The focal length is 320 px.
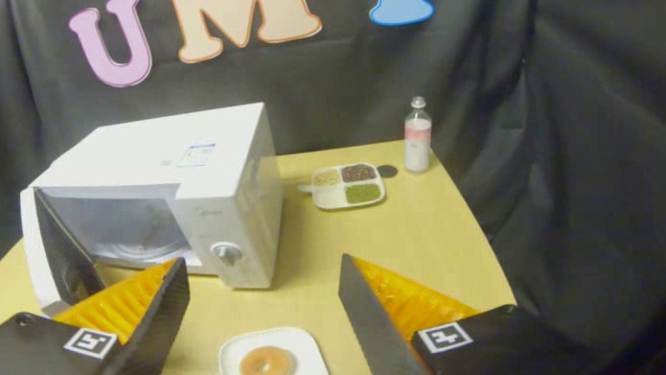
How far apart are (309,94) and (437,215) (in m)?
0.453

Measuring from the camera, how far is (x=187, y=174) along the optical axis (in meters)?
0.376

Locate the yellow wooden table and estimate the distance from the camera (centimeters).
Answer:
(404, 243), 55.7 centimeters

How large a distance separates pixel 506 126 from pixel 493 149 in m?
0.096

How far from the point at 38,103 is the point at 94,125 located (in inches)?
10.92

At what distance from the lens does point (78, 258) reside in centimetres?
45.7

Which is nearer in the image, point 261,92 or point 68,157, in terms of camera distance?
point 68,157

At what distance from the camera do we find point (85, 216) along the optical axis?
48.7 cm

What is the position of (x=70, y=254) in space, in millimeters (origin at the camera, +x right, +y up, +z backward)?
(-500, -186, -434)

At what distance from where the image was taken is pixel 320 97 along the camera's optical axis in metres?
0.750

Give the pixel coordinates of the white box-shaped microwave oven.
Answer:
(183, 185)

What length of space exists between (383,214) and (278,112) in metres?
0.403

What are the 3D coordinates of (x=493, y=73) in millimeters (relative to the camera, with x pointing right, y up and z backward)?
(483, 333, -742)

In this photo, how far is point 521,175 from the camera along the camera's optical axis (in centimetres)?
90.2

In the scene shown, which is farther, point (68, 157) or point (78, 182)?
point (68, 157)

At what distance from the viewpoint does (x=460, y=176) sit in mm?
972

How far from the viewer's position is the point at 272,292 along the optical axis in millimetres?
495

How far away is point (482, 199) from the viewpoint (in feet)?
3.248

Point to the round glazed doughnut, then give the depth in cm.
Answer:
[267,364], 35.2 cm
